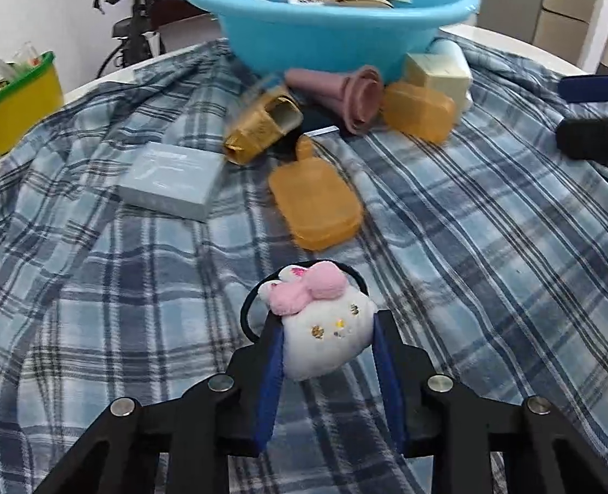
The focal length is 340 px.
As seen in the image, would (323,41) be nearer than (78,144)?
Yes

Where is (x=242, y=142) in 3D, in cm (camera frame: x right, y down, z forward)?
(-4.0, -6.6, 20.5)

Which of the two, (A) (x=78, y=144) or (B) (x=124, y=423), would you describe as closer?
(B) (x=124, y=423)

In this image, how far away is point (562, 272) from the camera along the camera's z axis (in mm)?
169

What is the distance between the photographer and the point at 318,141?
0.737ft

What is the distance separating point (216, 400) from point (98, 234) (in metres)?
0.175

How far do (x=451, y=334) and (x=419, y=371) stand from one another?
8.2 centimetres

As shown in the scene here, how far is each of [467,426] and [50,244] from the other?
258 millimetres

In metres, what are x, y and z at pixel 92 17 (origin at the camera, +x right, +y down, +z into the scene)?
(-1.239, -1.266, 1.281)

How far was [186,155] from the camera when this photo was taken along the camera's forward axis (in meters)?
0.213

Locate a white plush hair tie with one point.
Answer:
[324,333]

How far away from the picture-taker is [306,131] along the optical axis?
218 mm

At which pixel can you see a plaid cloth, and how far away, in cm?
[493,246], 18.5 cm

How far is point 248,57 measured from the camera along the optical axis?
0.925ft

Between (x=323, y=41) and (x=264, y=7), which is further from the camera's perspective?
(x=323, y=41)

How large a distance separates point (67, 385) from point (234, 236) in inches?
5.18

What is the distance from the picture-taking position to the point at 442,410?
0.068 meters

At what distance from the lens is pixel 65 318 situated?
14.2cm

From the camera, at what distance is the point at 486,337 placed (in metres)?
0.150

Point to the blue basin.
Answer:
[330,7]
